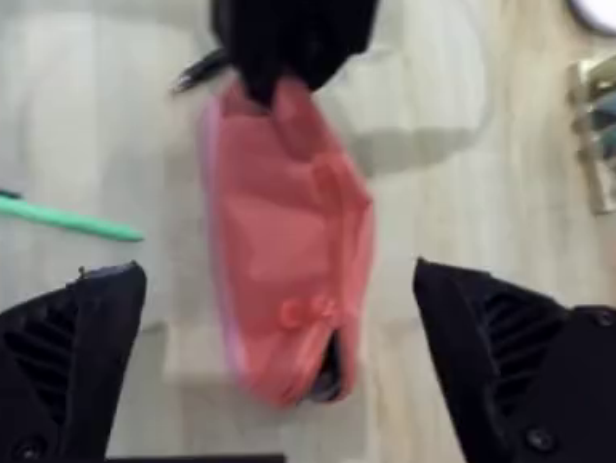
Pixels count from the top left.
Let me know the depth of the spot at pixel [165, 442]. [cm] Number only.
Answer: 38.4
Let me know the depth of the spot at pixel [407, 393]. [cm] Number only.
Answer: 42.8
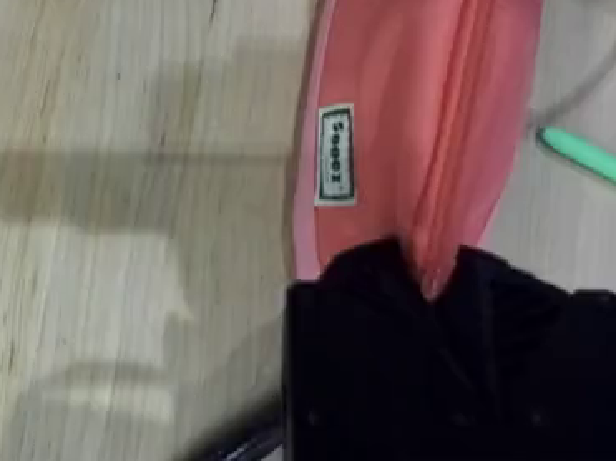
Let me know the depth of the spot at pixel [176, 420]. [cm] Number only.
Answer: 24.7
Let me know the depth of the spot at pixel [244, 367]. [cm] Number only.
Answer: 25.4
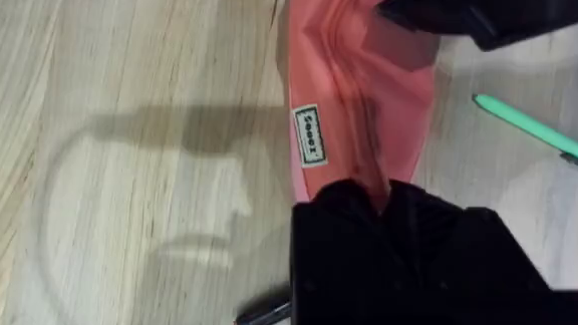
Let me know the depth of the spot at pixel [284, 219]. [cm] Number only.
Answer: 25.6
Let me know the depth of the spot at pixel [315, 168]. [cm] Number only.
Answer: 20.3
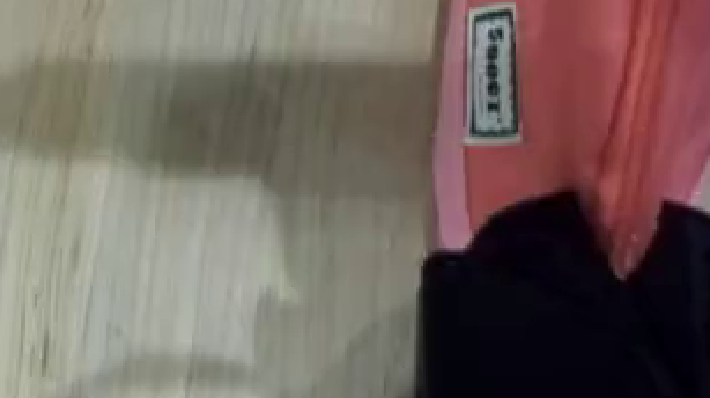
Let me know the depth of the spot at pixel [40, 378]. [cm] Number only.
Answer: 24.8
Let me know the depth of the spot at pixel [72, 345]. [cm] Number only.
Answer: 24.8
